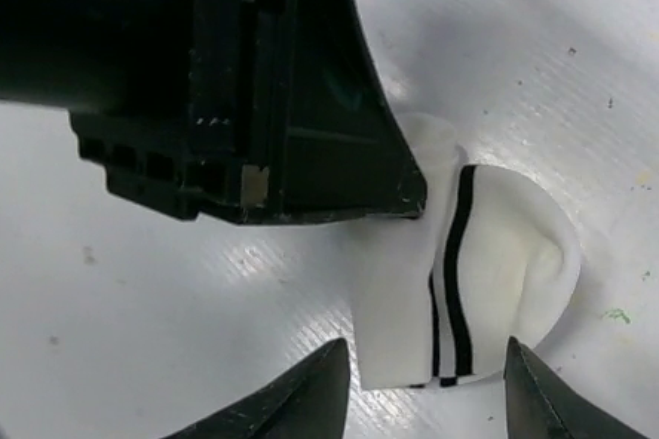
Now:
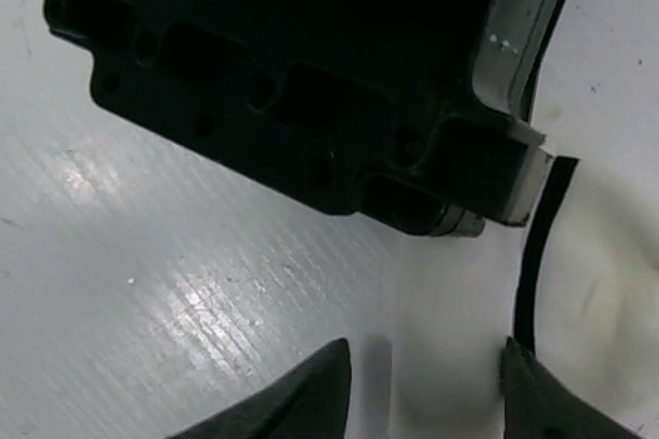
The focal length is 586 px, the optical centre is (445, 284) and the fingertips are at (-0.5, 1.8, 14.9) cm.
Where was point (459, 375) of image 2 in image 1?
[399, 339]
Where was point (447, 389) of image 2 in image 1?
[392, 351]
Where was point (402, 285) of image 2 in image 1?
[349, 281]
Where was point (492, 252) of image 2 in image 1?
[409, 246]
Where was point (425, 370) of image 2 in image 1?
[375, 339]
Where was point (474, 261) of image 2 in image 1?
[392, 255]
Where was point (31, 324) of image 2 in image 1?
[137, 347]
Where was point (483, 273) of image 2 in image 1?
[400, 261]
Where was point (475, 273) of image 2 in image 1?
[394, 262]
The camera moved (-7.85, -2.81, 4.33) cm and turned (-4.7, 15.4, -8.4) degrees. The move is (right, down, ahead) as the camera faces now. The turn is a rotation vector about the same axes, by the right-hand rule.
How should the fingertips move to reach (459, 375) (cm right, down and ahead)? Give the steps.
In image 1: (399, 339)
Lens distortion: small
Corrected for the turn = (399, 339) rotated by (4.7, -15.4, 8.4) degrees = (229, 273)
Parallax in x = 229 − 459 = -230 px
Pixels from centre = 229 − 445 = -216 px
Depth = (focal length × move right − pixels from centre × move ahead) ÷ parallax = (586 × (-7.85) − (-216) × 4.33) ÷ (-230) = (-4600.1 − (-935.28)) ÷ (-230) = -3664.82 ÷ (-230) = 15.9 cm
Right of the camera = (x − centre x) × depth ÷ focal length = (459 − 445) × 15.9 ÷ 586 = 0.4 cm
Down from the camera = (y − centre y) × depth ÷ focal length = (375 − 284) × 15.9 ÷ 586 = 2.5 cm
From the fingertips = (right, down, depth) − fingertips = (0.4, 2.5, 15.9) − (-0.5, 1.8, 14.9) = (0.9, 0.7, 1.0) cm
Between the fingers? maybe
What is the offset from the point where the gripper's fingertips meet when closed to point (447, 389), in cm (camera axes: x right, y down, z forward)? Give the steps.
In image 1: (392, 351)
Lens distortion: small
Corrected for the turn = (392, 351) rotated by (4.7, -15.4, 8.4) degrees = (220, 284)
Parallax in x = 220 − 447 = -227 px
Pixels from centre = 220 − 445 = -225 px
Depth = (focal length × move right − pixels from centre × move ahead) ÷ parallax = (586 × (-7.85) − (-225) × 4.33) ÷ (-227) = (-4600.1 − (-974.25)) ÷ (-227) = -3625.85 ÷ (-227) = 16.0 cm
Right of the camera = (x − centre x) × depth ÷ focal length = (447 − 445) × 16.0 ÷ 586 = 0.1 cm
Down from the camera = (y − centre y) × depth ÷ focal length = (389 − 284) × 16.0 ÷ 586 = 2.9 cm
From the fingertips = (right, down, depth) − fingertips = (0.1, 2.9, 16.0) − (-0.5, 1.8, 14.9) = (0.6, 1.1, 1.1) cm
Between the fingers? maybe
